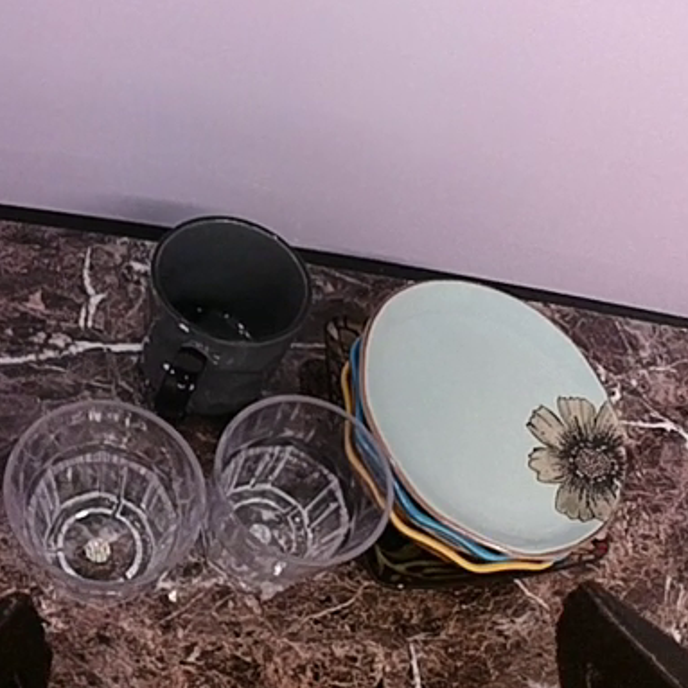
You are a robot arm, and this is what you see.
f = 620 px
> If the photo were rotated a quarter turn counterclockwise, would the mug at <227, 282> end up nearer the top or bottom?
Bottom
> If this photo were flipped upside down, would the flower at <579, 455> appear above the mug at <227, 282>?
Yes
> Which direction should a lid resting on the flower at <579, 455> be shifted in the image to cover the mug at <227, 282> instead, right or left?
Left
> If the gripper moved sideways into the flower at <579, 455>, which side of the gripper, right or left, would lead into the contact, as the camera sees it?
Right
